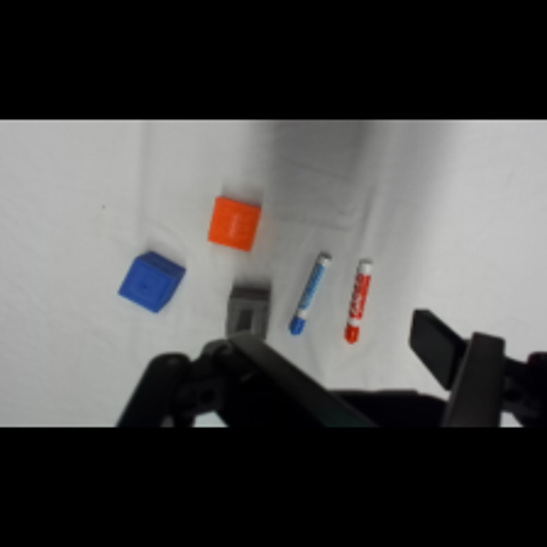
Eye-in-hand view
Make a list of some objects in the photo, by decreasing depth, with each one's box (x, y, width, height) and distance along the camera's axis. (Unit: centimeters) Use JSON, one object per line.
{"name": "red marker", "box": [344, 259, 30, 85], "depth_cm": 42.1}
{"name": "blue marker", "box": [288, 254, 44, 81], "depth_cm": 41.3}
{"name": "blue cube", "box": [120, 252, 66, 61], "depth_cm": 37.3}
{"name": "orange cube", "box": [208, 198, 53, 54], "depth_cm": 36.0}

